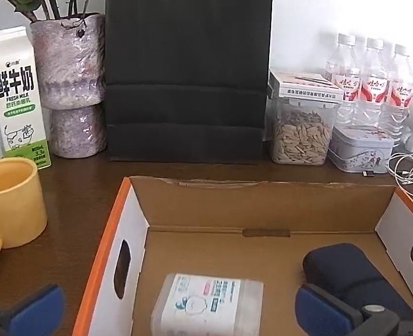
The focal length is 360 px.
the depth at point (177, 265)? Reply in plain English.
Relative to the camera, point (177, 265) sits at a depth of 0.370 m.
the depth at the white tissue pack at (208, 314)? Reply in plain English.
Relative to the camera, the white tissue pack at (208, 314) sits at a depth of 0.257 m.
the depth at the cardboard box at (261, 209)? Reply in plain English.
Relative to the camera, the cardboard box at (261, 209) sits at a depth of 0.413 m.
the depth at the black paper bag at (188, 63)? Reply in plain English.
Relative to the camera, the black paper bag at (188, 63) sits at a depth of 0.542 m.
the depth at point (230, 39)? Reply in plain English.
Relative to the camera, point (230, 39) sits at a depth of 0.526 m.
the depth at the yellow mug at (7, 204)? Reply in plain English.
Relative to the camera, the yellow mug at (7, 204) sits at a depth of 0.351 m.
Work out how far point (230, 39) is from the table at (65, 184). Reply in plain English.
The 3D distance between point (230, 39) and the table at (65, 184) comes to 0.328 m.
